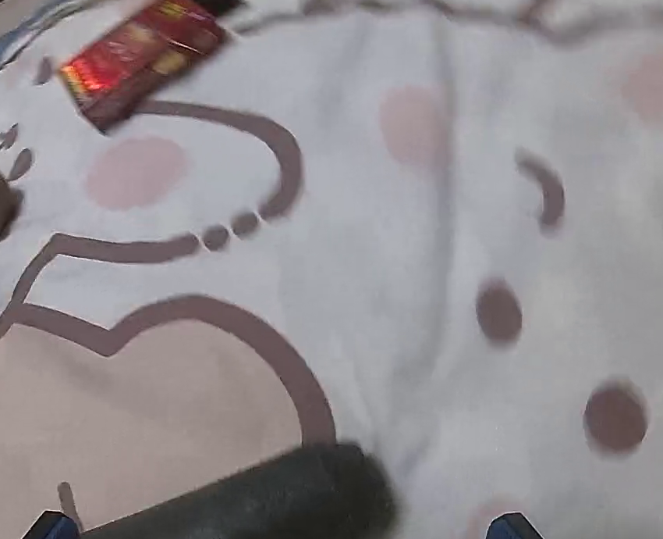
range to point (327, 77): 8.6 inches
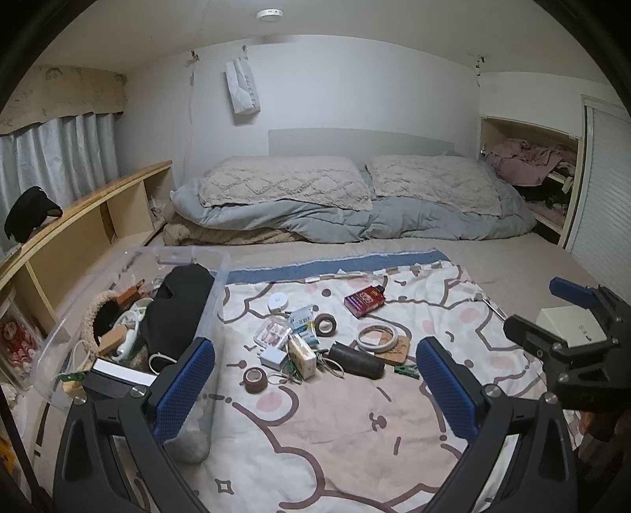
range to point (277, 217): 34.1 inches
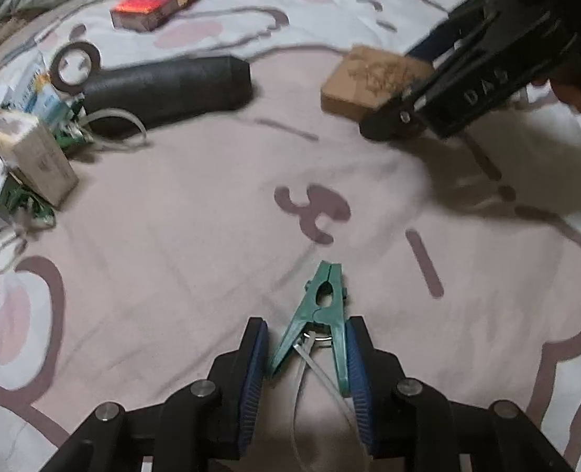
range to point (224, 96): 7.1 inches
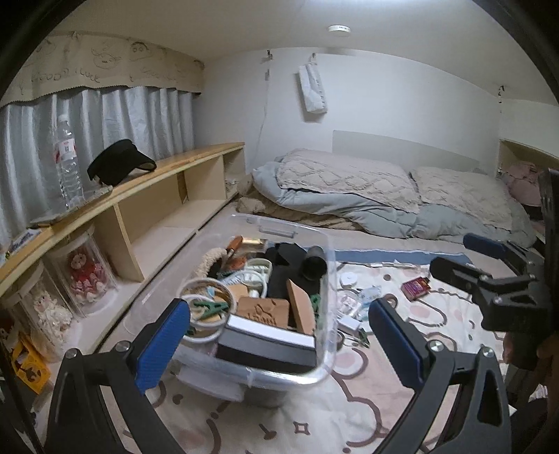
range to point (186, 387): 12.0 inches
